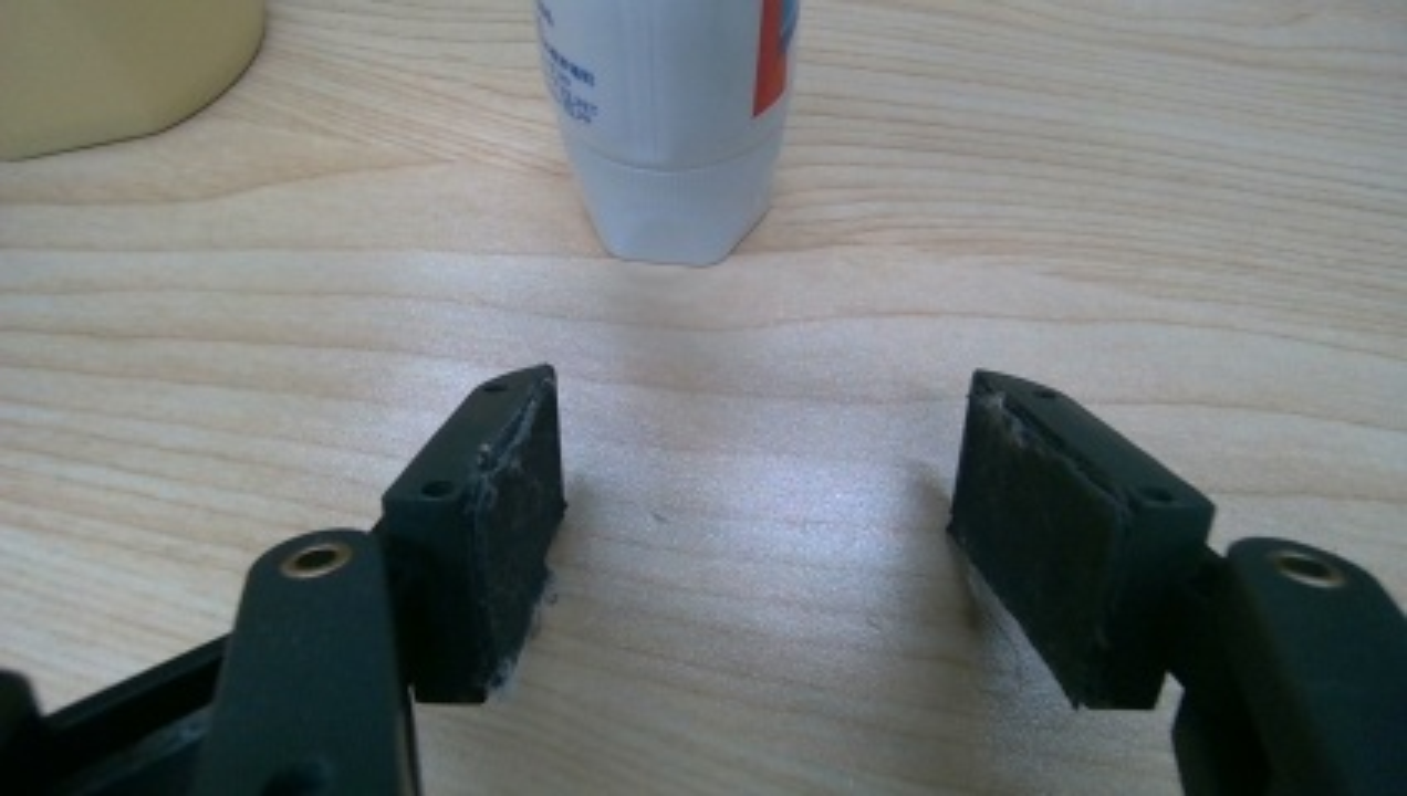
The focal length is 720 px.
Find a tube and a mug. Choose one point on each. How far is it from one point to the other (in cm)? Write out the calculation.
Tube: at (671, 117), depth ~ 9.9 cm
Mug: at (117, 67), depth ~ 13.1 cm
Gap across the image ~ 10.5 cm
Depth gap = 13.1 - 9.9 = 3.2 cm
Straight-line distance = sqrt(gap across the image**2 + depth gap**2) = sqrt(10.5**2 + 3.2**2) = 11.0 cm
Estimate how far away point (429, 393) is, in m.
0.117
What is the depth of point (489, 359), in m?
0.120
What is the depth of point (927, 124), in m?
0.148
